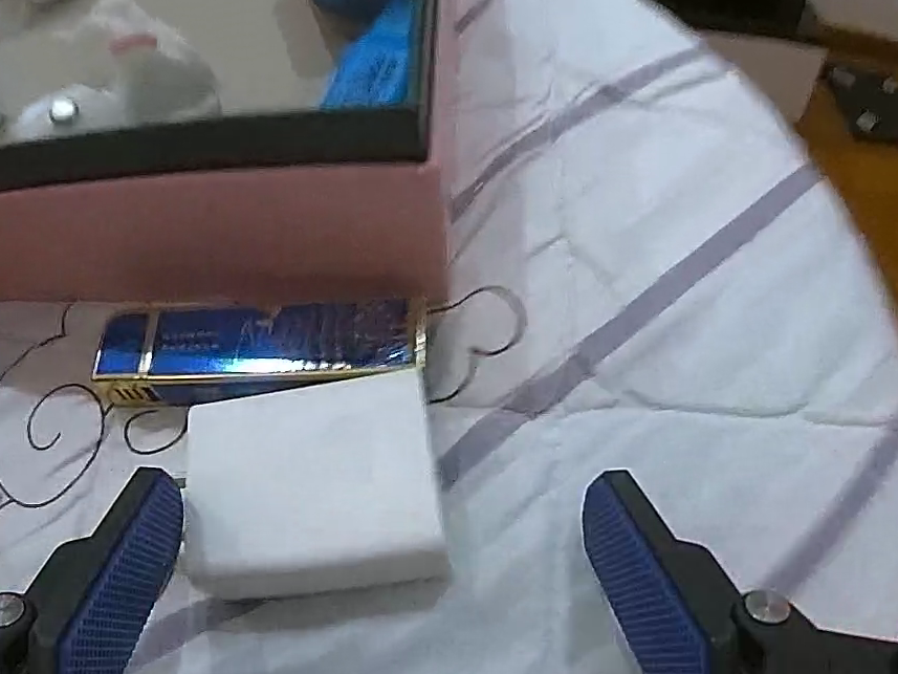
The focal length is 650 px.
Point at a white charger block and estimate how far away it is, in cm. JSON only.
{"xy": [312, 486], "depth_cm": 11.6}
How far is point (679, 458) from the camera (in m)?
0.12
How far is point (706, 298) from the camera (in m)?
0.14
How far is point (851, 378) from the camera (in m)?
0.13
